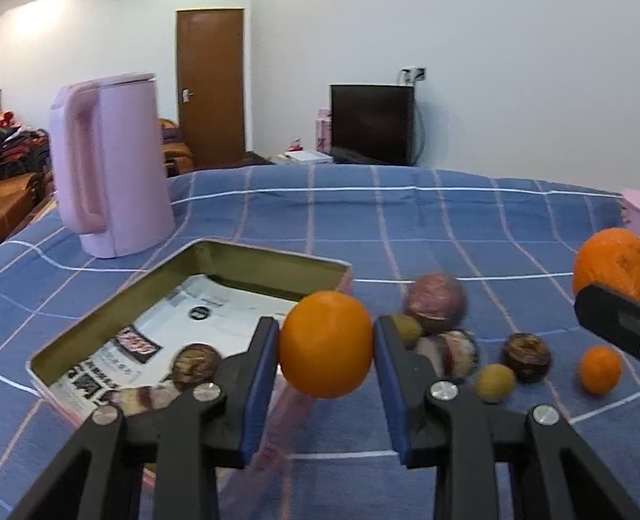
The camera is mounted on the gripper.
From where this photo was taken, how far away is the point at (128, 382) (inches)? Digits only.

7.8

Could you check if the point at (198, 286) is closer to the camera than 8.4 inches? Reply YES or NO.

NO.

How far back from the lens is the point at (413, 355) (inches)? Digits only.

3.8

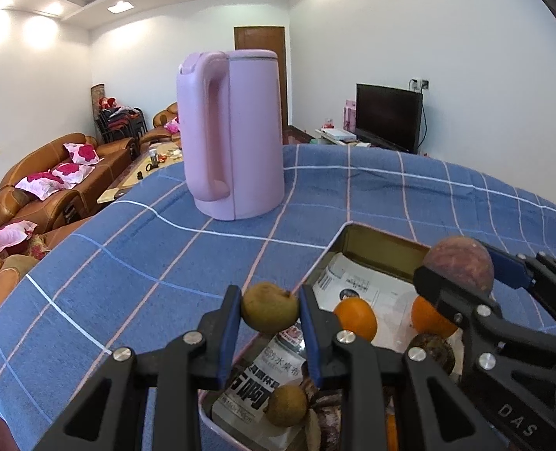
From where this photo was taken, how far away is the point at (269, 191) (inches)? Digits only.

12.4

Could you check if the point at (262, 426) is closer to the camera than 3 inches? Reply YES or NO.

NO.

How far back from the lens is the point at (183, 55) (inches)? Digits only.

115.9

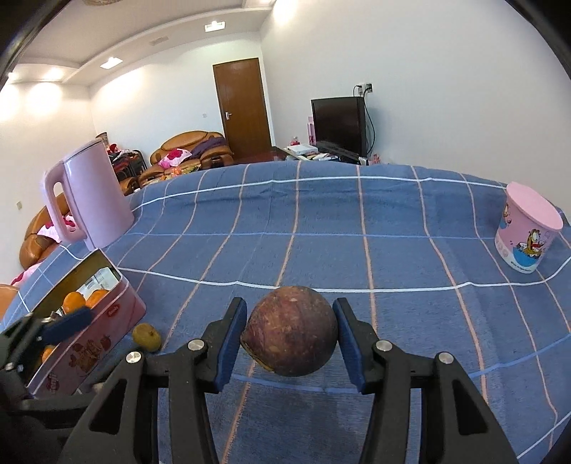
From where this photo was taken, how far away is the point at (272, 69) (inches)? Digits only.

107.8

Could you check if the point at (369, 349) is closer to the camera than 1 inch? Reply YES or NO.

NO.

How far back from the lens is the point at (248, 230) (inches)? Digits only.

11.5

